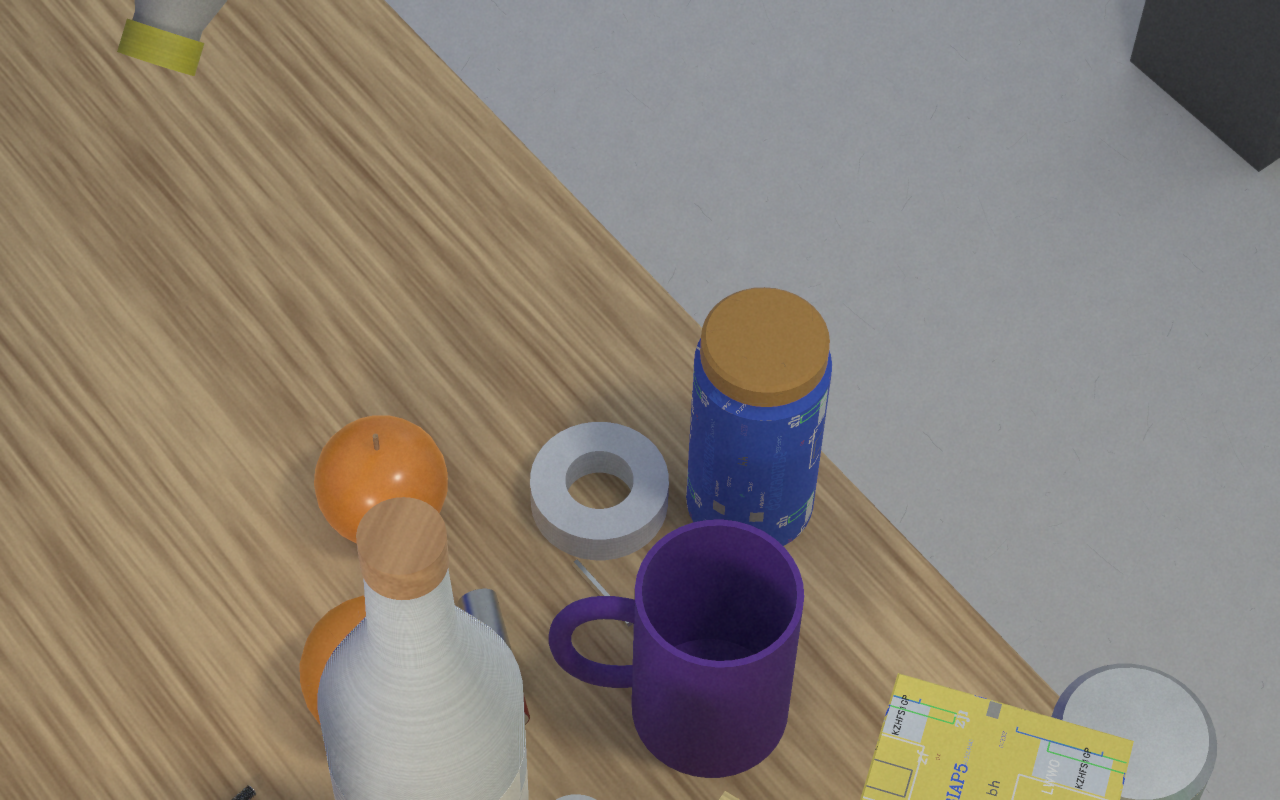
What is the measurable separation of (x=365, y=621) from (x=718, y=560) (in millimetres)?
238

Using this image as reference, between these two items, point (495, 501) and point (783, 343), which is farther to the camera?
point (495, 501)

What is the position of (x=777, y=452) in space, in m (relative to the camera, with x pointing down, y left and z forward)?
(0.023, -0.060, 1.124)

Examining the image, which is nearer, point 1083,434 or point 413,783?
point 413,783

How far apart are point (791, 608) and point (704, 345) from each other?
4.65 inches

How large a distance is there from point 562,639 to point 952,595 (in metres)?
0.20

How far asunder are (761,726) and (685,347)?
231 millimetres

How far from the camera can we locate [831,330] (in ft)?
7.07

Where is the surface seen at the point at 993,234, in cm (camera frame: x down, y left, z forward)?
(-14.2, -30.4, 221.3)

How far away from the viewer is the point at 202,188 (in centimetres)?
131.7

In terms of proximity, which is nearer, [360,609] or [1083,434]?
[360,609]

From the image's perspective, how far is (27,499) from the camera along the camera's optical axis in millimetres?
1212

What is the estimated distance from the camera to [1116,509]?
6.760 ft

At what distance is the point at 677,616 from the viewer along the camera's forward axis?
3.761 feet

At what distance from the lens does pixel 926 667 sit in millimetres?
1170

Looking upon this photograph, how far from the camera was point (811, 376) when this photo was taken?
1.09 metres

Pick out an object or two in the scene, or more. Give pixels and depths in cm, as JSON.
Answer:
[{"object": "bottle", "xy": [419, 678], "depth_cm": 90.2}, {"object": "jar", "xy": [758, 412], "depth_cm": 110.1}]

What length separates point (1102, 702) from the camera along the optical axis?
3.362ft
